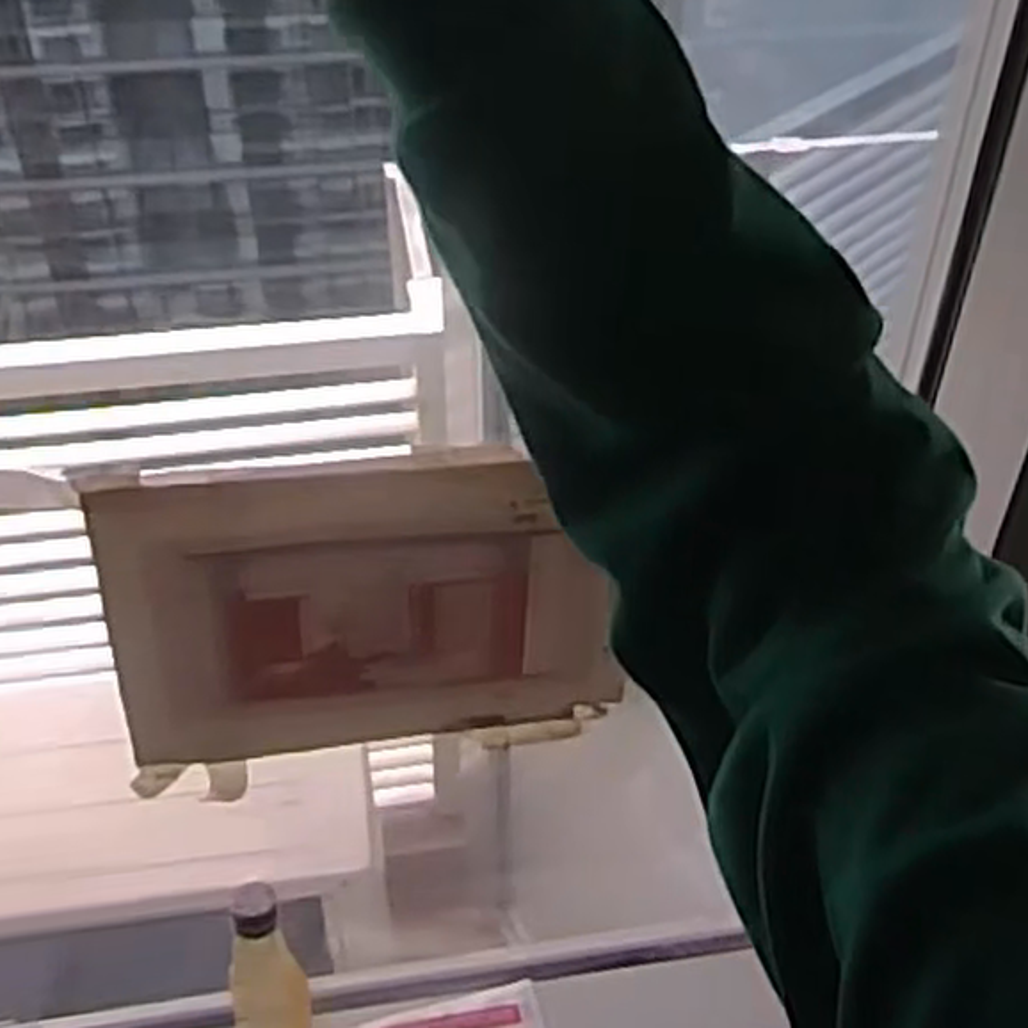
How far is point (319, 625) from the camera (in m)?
0.707
